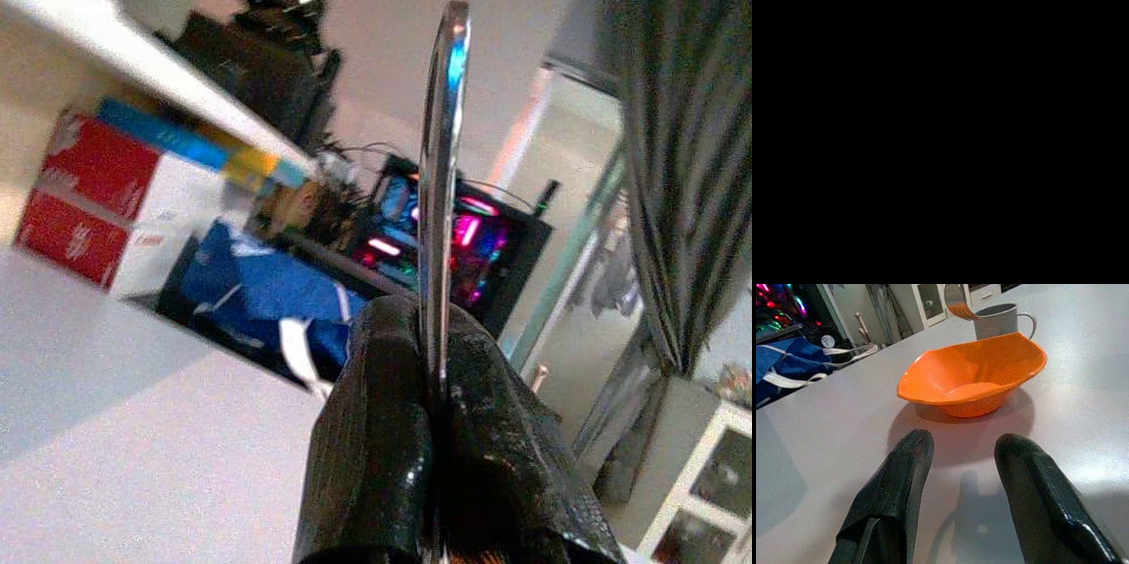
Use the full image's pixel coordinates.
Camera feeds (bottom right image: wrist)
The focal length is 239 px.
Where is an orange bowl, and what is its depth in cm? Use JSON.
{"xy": [972, 372], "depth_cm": 37.2}
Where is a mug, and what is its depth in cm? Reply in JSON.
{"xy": [1000, 319], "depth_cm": 40.1}
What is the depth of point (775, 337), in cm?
87.0
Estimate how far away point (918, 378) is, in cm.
33.6
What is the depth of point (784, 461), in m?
0.342
